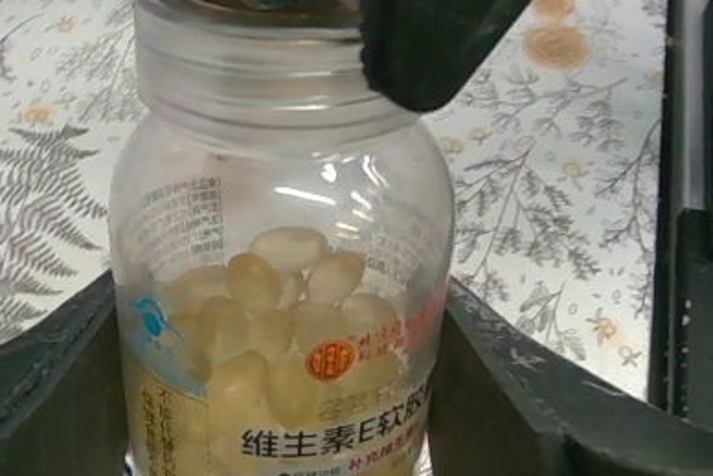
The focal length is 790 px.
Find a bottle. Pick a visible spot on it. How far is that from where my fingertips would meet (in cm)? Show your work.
Where the fingertips would meet: pixel (278, 288), depth ~ 14.9 cm
Bottle: pixel (283, 190), depth ~ 9.5 cm
Ahead = object depth - fingertip depth = 9.5 - 14.9 = -5.4 cm
Right of the fingertips ~ 0.1 cm
Down from the fingertips ~ -1.9 cm
Straight-line distance = sqrt(ahead**2 + right**2 + down**2) = sqrt((-5.4)**2 + 0.1**2 + (-1.9)**2) = 5.7 cm
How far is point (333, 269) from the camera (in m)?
0.097
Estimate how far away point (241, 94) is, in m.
0.089
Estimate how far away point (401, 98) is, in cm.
8.9
